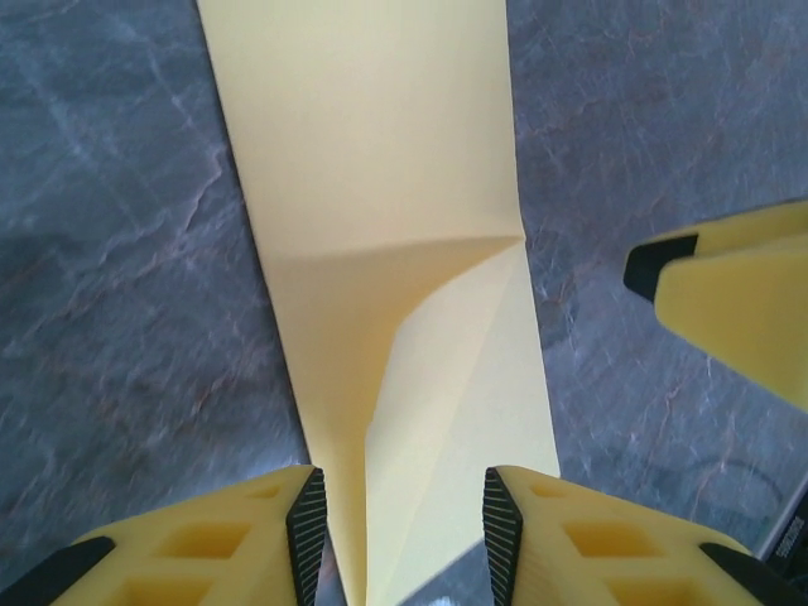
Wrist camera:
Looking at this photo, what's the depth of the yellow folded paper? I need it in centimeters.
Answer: Roughly 13.2 cm.
